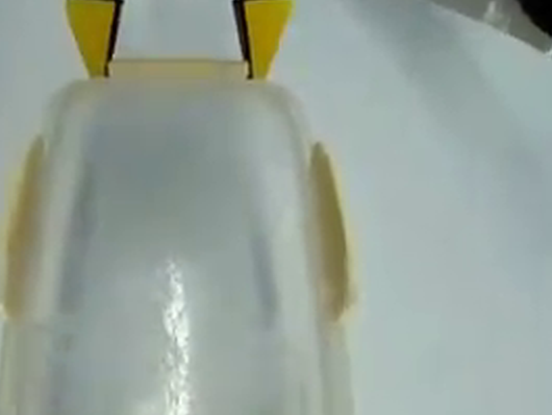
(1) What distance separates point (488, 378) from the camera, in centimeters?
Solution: The z-distance from the camera to point (488, 378) is 24.6 cm.
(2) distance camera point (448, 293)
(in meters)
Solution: From the lens, point (448, 293) is about 0.274 m away.
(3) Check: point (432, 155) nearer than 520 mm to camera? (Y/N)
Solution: Y.
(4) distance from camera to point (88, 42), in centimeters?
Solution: The depth of point (88, 42) is 16.9 cm.
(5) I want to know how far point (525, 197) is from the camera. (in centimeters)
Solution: Seen from the camera, point (525, 197) lies at a depth of 37.2 cm.
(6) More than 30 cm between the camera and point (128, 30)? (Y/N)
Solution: Y.
